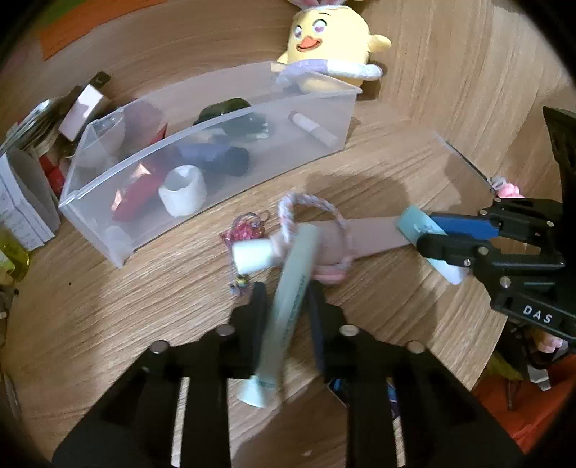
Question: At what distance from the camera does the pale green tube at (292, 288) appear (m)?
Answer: 0.114

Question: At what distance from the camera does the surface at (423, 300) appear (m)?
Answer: 0.132

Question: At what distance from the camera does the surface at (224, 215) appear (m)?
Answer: 0.176

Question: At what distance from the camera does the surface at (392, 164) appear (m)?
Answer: 0.222

